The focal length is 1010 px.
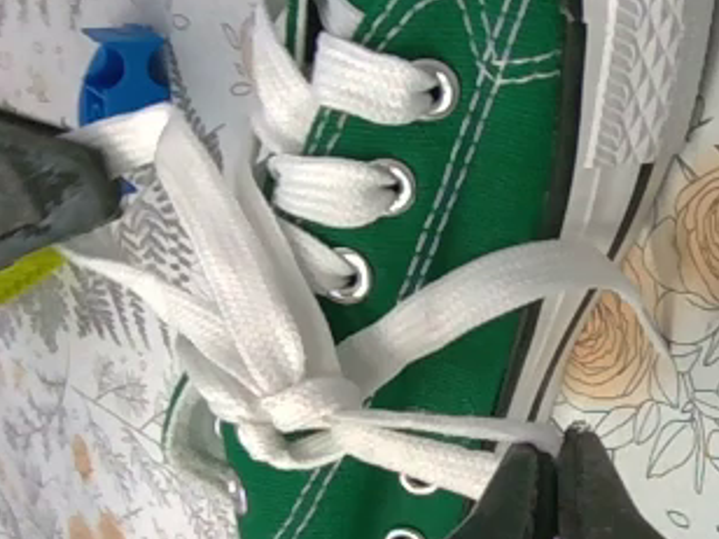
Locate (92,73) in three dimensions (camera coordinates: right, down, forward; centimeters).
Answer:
(-7.8, -5.9, 33.1)

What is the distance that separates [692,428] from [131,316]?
25.3cm

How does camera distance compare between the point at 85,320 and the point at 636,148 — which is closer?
the point at 636,148

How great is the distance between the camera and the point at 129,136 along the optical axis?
189 mm

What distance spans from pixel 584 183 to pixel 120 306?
0.872 ft

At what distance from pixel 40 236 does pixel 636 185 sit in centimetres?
10.6

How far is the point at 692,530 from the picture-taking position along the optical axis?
0.631ft

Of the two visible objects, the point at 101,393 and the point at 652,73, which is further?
the point at 101,393

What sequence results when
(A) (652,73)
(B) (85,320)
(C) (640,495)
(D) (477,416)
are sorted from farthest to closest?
(B) (85,320), (C) (640,495), (D) (477,416), (A) (652,73)

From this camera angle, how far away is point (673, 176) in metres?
0.181

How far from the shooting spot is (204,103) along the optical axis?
1.044 ft

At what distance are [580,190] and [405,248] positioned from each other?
3.1 cm

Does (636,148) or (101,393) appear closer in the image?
(636,148)

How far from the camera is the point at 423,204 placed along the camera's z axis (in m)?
0.170

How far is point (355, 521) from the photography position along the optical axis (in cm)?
19.7

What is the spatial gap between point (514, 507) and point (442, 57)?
80 millimetres

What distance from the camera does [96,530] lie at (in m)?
0.479

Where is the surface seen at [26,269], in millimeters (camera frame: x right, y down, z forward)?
(-129, 1, 438)

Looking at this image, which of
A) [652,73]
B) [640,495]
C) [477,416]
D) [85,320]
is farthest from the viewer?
[85,320]

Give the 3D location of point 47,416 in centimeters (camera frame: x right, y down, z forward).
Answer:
(-13.9, 6.9, 49.8)

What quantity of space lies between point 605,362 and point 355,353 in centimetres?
5.8

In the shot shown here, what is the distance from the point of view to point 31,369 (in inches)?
19.68

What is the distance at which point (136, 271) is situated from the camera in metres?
0.186
